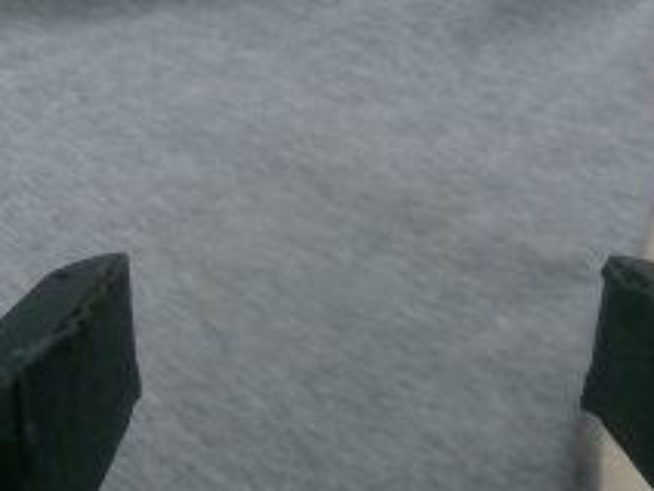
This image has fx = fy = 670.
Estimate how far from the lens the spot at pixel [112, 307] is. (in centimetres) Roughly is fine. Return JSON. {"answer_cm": 9}
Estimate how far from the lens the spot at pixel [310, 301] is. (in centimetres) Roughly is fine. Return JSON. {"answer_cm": 15}
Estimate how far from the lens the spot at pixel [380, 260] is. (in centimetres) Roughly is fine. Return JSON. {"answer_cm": 15}
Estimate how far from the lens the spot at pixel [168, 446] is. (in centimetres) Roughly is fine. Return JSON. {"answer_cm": 13}
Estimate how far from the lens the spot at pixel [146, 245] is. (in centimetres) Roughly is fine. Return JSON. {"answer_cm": 16}
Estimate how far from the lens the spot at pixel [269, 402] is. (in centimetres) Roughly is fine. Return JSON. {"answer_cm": 13}
